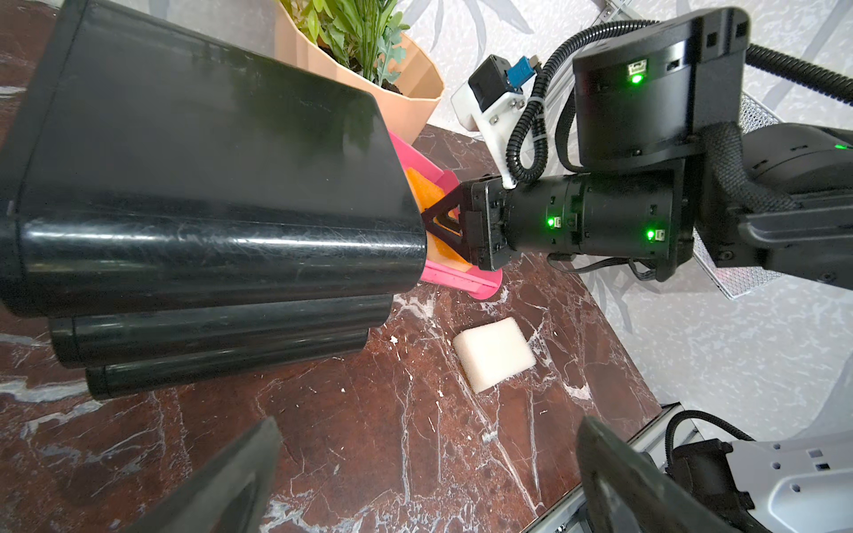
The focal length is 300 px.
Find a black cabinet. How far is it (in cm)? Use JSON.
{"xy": [209, 184], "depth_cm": 14.6}
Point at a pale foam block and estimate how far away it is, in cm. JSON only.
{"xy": [494, 353], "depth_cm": 39.5}
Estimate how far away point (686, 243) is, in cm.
19.1
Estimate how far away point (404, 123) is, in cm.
34.2
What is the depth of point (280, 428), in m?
0.261
